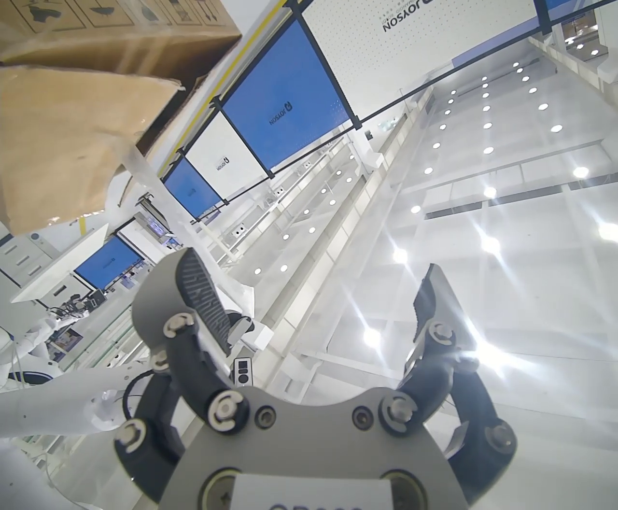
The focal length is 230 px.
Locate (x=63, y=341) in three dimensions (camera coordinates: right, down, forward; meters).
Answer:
(-7.602, 2.612, 6.419)

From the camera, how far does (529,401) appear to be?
428.0 centimetres

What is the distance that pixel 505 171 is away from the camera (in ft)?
25.54

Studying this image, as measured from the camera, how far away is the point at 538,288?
216.16 inches

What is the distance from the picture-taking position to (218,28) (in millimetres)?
217

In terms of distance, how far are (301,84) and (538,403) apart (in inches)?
268.03

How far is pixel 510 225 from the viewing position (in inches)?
268.12

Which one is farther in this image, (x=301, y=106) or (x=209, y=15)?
(x=301, y=106)

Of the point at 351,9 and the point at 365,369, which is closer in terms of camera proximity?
the point at 351,9

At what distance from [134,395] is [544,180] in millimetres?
10102

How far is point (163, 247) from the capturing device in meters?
6.93

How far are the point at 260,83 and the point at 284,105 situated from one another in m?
0.33

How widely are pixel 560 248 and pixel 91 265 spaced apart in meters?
12.13

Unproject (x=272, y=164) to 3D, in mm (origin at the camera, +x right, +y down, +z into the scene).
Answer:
(-573, -1220, 3078)

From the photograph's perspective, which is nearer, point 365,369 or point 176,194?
point 176,194

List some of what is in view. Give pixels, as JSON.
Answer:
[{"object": "pale tape strip", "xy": [147, 177]}]

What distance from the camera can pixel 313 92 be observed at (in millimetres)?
2219

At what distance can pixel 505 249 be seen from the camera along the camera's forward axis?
6.56 metres
